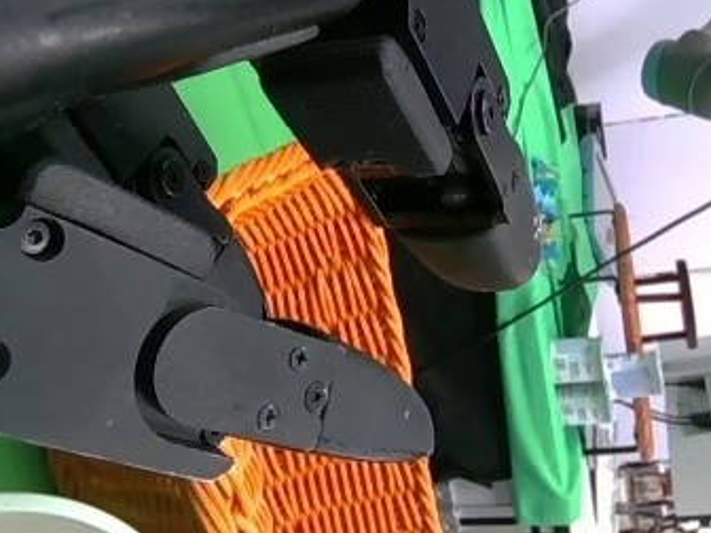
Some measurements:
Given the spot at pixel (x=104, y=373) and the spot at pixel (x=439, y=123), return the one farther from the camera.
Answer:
The spot at pixel (x=439, y=123)
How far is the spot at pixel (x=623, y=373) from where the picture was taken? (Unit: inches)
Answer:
36.6 inches
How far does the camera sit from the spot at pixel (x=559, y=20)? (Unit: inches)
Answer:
43.8 inches
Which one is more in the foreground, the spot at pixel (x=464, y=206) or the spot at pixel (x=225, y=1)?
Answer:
The spot at pixel (x=225, y=1)
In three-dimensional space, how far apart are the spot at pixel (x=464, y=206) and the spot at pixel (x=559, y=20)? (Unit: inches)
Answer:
41.6 inches
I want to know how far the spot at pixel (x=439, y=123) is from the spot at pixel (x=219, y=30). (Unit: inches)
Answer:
1.9 inches
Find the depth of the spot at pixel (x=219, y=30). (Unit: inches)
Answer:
3.0 inches
